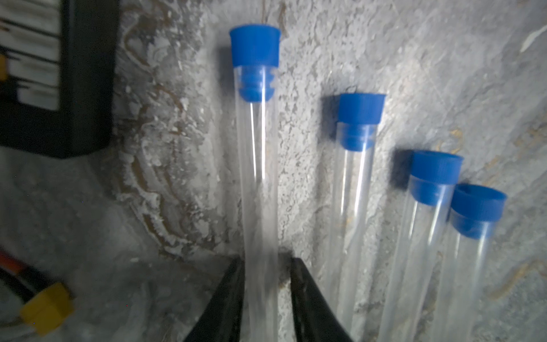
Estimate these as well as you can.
**If the gripper moved sideways into the yellow connector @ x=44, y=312, which side of the gripper, left or right, would lead into the contact, as the camera sees it? Answer in JSON.**
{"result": "left"}

**Which way could the yellow connector slide in the image and risk hitting the test tube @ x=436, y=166, right or left? Answer in JSON.**
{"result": "right"}

**If every pixel's x were replaced by width minus x, which side would the test tube land on, right or left? Answer in JSON.**
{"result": "left"}

**Drag the blue stopper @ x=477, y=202 horizontally toward the nearest side edge of the frame. Which of its sides is at the back, left or right? Answer in JSON.**
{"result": "left"}

**Going by the picture, should the blue stopper be shifted right or left to make it less off-centre? Answer in JSON.**
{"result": "left"}

